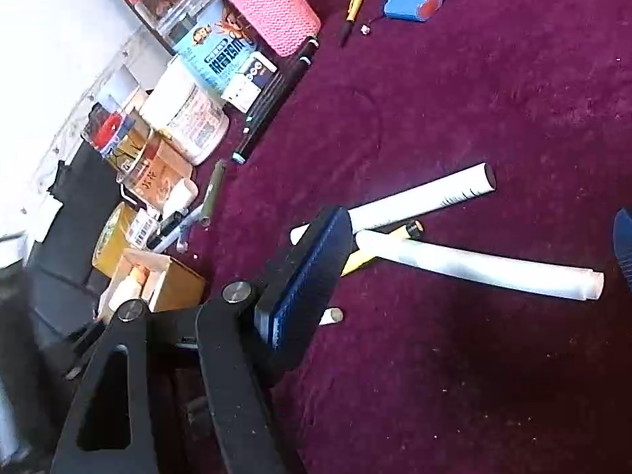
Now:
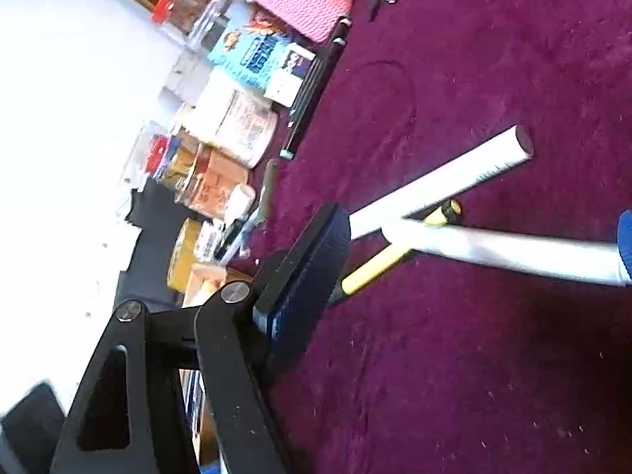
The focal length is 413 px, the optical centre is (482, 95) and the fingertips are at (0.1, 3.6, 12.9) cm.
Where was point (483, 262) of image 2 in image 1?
[454, 273]
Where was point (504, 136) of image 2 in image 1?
[473, 169]
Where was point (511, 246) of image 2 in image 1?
[476, 262]
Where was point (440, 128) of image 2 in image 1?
[405, 157]
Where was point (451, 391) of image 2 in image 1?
[403, 389]
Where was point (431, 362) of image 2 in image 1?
[384, 361]
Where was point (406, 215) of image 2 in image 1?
[371, 228]
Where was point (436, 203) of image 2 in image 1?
[400, 221]
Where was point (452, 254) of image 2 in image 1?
[425, 265]
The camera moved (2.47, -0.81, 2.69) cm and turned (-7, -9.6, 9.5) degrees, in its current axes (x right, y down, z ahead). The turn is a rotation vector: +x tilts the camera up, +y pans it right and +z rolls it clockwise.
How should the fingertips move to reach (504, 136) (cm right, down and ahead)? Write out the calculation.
In image 1: (473, 169)
Lens distortion: small
Without the rotation = (473, 169) rotated by (7, 9.6, -9.5) degrees = (550, 113)
Parallax in x = 550 - 504 = 46 px
Pixels from centre = 550 - 482 = 68 px
Depth = (focal length × move right - pixels from centre × move ahead) / parallax = (413 × 2.47 - 68 × 2.69) / 46 = (1020.11 - 182.92) / 46 = 837.19 / 46 = 18.2 cm
Right of the camera = (x - centre x) × depth / focal length = (504 - 482) × 18.2 / 413 = 1.0 cm
Down from the camera = (y - centre y) × depth / focal length = (136 - 95) × 18.2 / 413 = 1.8 cm
Offset = (right, down, depth) - fingertips = (1.0, 1.8, 18.2) - (0.1, 3.6, 12.9) = (0.9, -1.8, 5.3) cm
Between the fingers? no
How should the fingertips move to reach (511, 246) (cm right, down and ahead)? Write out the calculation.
In image 1: (476, 262)
Lens distortion: small
Without the rotation = (476, 262) rotated by (7, 9.6, -9.5) degrees = (567, 201)
Parallax in x = 567 - 511 = 56 px
Pixels from centre = 567 - 482 = 85 px
Depth = (focal length × move right - pixels from centre × move ahead) / parallax = (413 × 2.47 - 85 × 2.69) / 56 = (1020.11 - 228.65) / 56 = 791.46 / 56 = 14.1 cm
Right of the camera ≈ 1.0 cm
Down from the camera ≈ 5.4 cm
Offset = (right, down, depth) - fingertips = (1.0, 5.4, 14.1) - (0.1, 3.6, 12.9) = (0.9, 1.8, 1.2) cm
Between the fingers? no
